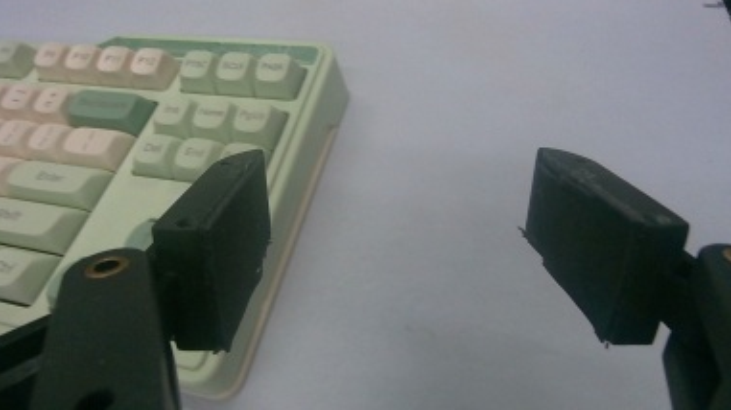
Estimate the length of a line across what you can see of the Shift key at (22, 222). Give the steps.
Real size ≈ 1.7 cm
Edge pixels: (18, 245), (26, 202)
Apparent size = √((26 − 18)² + (245 − 202)²) = 44 px
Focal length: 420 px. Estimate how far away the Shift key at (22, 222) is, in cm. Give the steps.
Distance from the camera = focal length × real size ÷ apparent size = 420 × 1.7 ÷ 44 = 16.2 cm
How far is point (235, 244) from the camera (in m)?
0.08
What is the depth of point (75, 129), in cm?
18.0
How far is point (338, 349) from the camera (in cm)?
15.0
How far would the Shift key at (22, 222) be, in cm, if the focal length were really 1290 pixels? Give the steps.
Distance from the camera = focal length × real size ÷ apparent size = 1290 × 1.7 ÷ 44 = 49.8 cm
